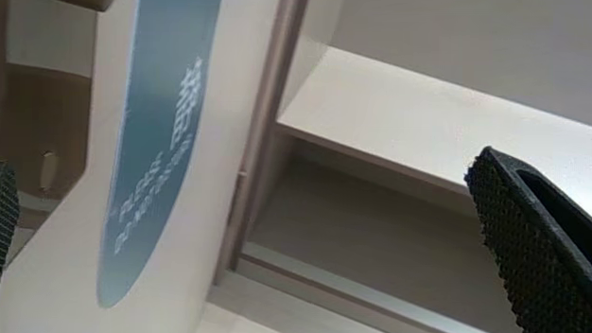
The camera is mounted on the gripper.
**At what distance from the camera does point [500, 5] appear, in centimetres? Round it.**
147

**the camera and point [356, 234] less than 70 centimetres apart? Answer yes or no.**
no

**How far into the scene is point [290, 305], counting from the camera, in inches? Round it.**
53

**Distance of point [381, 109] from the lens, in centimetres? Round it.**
137

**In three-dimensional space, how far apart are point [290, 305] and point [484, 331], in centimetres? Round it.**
45

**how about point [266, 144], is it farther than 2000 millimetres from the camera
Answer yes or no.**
no

